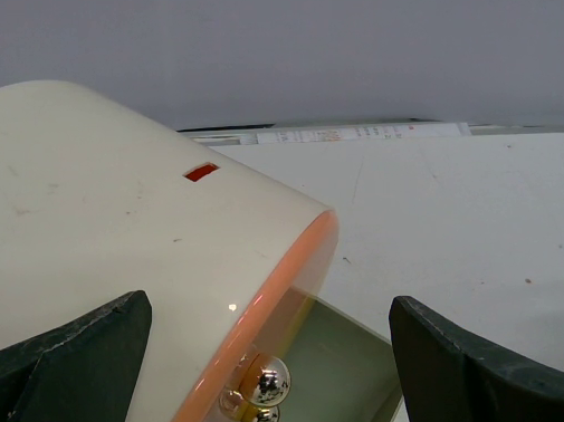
Q1. sideways offset the brass knob at [259, 419] vs gripper
In cm, please.
A1. 0.8 to the left

